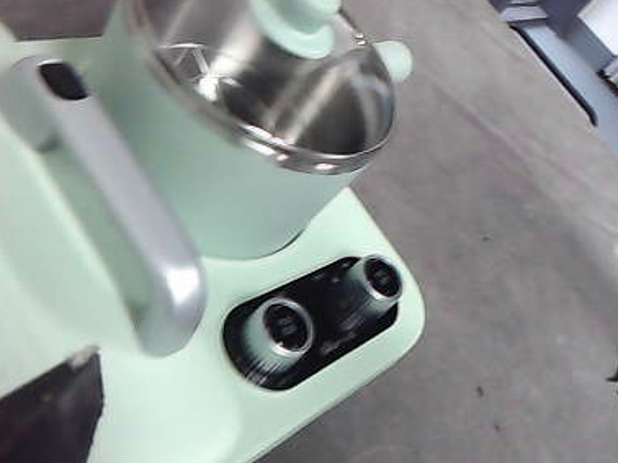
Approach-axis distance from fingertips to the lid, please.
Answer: 29.0 centimetres
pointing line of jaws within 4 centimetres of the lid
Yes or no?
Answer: No
